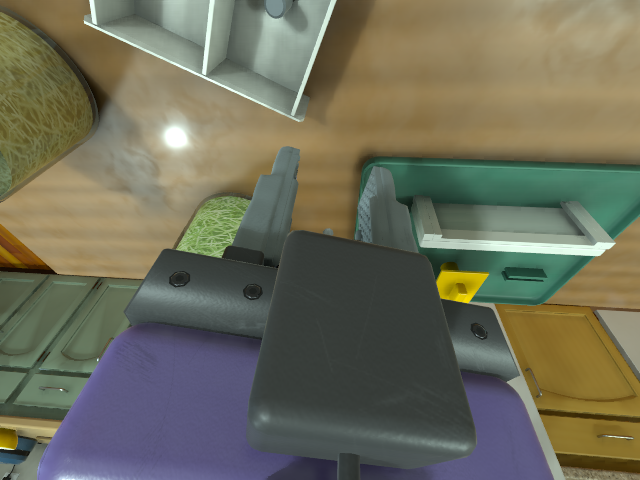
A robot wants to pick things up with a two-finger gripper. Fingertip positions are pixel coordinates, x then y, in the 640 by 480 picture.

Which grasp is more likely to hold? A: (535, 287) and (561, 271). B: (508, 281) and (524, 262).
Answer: B

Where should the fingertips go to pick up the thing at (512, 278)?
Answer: [[488, 275], [554, 273]]

